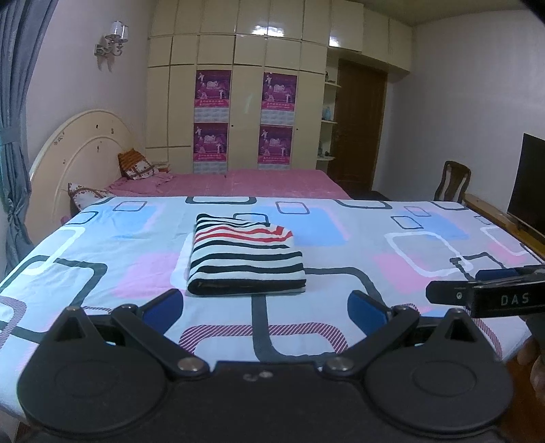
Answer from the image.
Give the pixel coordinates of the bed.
(341, 327)
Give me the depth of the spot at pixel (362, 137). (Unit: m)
3.41 metres.
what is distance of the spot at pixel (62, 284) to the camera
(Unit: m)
0.39 metres.
